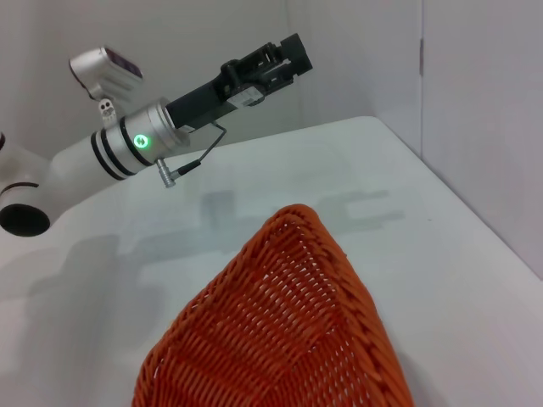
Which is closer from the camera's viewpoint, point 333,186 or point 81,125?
point 333,186

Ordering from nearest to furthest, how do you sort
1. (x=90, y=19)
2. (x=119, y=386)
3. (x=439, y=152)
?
(x=119, y=386) → (x=439, y=152) → (x=90, y=19)

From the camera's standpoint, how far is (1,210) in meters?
0.502

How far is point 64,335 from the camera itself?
1.799 ft

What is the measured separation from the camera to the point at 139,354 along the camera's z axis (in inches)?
20.03

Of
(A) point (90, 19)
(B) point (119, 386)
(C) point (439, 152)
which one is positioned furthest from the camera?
(A) point (90, 19)

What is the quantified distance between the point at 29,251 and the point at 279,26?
65.1 centimetres

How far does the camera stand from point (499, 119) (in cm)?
51.4

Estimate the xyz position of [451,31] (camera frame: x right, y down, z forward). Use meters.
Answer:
(0.191, -0.190, 0.567)

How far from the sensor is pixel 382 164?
0.747 m

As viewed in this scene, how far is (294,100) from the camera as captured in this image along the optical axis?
117.5 cm

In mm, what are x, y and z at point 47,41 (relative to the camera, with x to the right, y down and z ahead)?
(-413, -293, 934)

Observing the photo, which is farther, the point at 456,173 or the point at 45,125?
the point at 45,125

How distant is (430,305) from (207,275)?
248 mm

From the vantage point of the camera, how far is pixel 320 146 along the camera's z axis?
834mm

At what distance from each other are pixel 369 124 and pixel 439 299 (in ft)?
1.449

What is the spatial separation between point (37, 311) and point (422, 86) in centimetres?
54.5

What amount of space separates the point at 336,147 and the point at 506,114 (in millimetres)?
348

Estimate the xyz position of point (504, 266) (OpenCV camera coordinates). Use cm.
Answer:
(23.2, 6.3, 52.9)

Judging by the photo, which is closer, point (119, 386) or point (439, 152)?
point (119, 386)

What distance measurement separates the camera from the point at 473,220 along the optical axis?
602 mm

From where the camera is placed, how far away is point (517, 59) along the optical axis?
45.9 centimetres

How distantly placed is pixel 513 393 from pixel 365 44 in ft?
2.008
